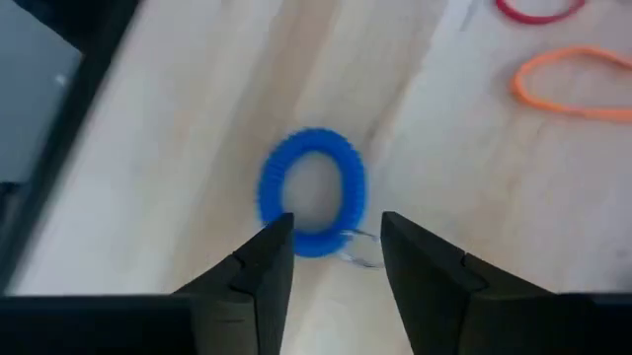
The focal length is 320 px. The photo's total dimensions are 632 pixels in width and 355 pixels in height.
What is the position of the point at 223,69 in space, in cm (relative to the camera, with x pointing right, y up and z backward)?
(-4.4, 5.1, -15.4)

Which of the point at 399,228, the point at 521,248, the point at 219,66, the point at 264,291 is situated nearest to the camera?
the point at 264,291

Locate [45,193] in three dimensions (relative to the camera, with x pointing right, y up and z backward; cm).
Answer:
(-13.7, -0.9, -16.2)

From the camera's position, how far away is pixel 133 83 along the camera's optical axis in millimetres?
159

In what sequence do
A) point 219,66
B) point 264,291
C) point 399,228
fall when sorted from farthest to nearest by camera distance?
point 219,66, point 399,228, point 264,291

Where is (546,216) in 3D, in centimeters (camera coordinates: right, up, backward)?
(9.7, -1.7, -13.3)

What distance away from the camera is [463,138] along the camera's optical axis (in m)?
0.139

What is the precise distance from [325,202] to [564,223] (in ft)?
0.327

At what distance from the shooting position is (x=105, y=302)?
0.035 meters

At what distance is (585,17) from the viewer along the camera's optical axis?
5.33 inches

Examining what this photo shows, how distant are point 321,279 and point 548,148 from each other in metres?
0.112

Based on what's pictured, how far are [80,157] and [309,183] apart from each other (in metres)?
0.118

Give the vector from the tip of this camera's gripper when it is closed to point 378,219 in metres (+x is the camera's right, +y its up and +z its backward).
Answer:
(0.018, -0.001, -0.032)

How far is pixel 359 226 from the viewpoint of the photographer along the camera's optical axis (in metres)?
0.142

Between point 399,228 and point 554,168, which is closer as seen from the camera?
point 399,228

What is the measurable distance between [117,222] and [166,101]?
0.064 meters

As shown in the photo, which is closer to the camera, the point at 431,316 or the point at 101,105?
the point at 431,316

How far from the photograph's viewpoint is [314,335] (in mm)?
142

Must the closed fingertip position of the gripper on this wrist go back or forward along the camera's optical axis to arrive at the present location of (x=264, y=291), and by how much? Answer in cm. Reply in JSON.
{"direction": "back", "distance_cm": 4.7}

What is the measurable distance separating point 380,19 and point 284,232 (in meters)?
0.112

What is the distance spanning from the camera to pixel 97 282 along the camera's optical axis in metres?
0.156

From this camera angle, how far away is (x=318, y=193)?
14.5 centimetres

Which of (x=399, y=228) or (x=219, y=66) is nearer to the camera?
(x=399, y=228)

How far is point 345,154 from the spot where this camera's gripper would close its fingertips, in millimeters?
41

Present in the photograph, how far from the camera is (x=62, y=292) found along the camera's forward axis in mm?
158

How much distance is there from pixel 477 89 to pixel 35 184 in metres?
0.220

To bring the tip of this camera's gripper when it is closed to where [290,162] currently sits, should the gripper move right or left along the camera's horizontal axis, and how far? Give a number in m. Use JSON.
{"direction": "left", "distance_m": 0.021}
